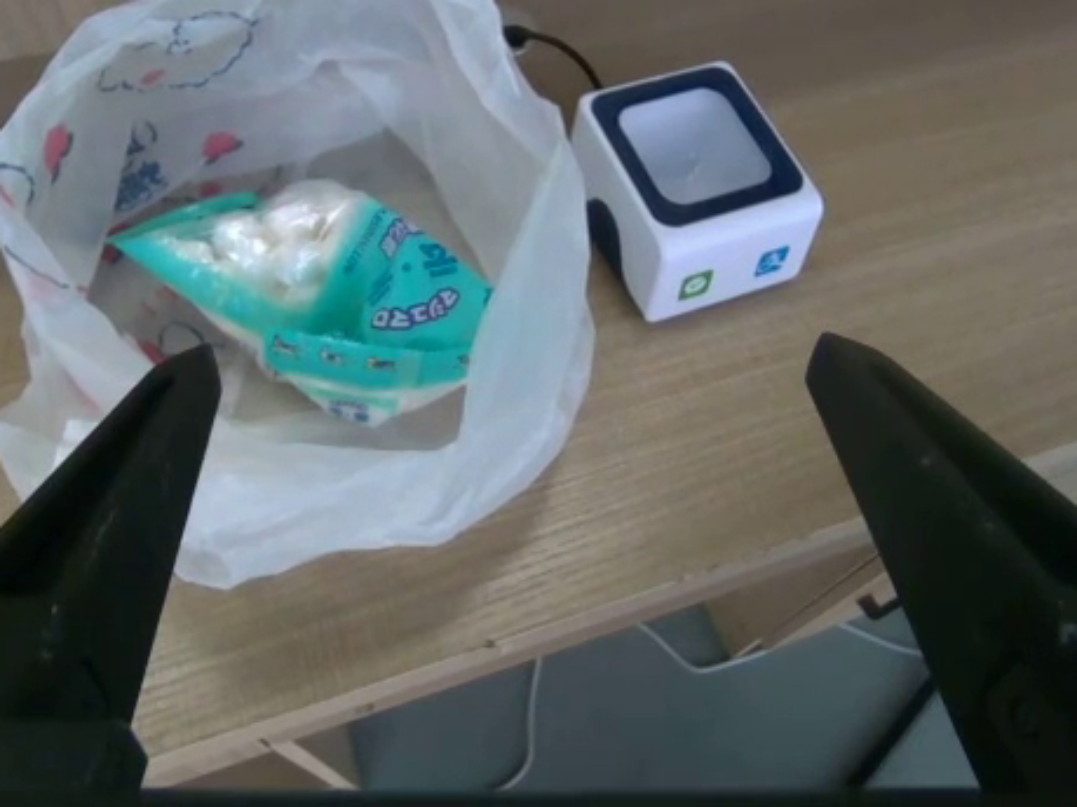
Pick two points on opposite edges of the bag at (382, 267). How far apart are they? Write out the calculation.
True size ~ 22.8 cm
Edges: (17, 284), (587, 259)
Size in the image = sqrt((587 - 17)**2 + (284 - 259)**2) = 571 px
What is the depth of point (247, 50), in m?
0.410
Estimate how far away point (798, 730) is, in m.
0.991
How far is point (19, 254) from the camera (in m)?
0.300
